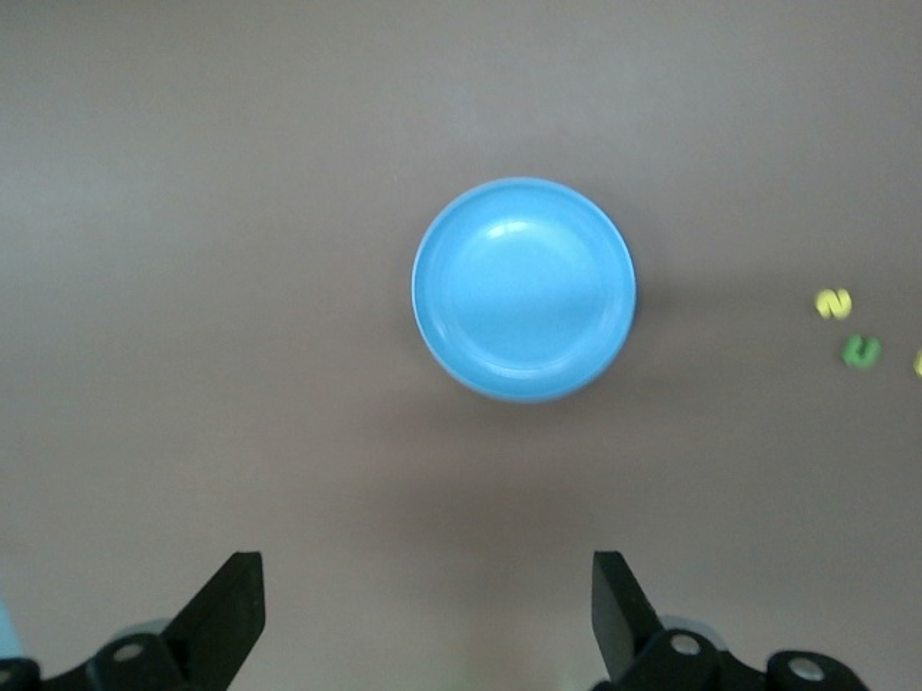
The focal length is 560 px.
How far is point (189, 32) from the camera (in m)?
0.521
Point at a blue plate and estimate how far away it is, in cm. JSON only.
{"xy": [523, 269], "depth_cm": 51.5}
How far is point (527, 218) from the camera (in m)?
0.501
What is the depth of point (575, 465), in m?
0.563
